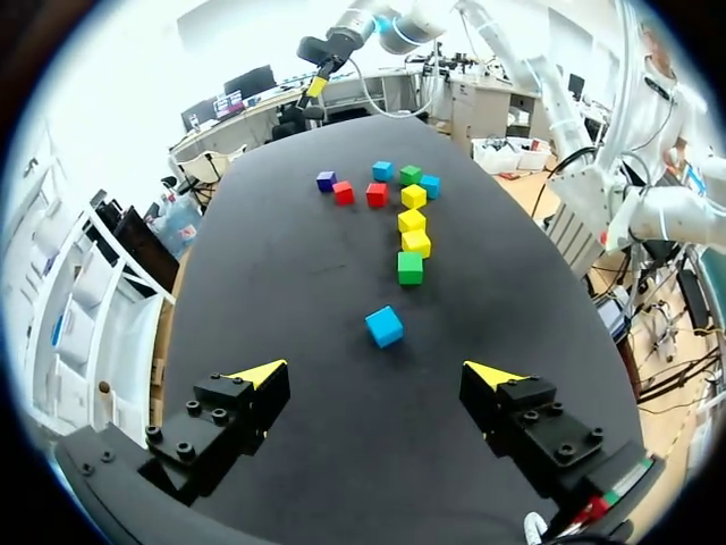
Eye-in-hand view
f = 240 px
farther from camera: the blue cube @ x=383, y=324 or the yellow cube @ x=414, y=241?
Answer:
the yellow cube
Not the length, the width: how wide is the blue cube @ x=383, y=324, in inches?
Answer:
~1.3 inches
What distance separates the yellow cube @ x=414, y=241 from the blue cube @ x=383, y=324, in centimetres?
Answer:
~12.3 centimetres
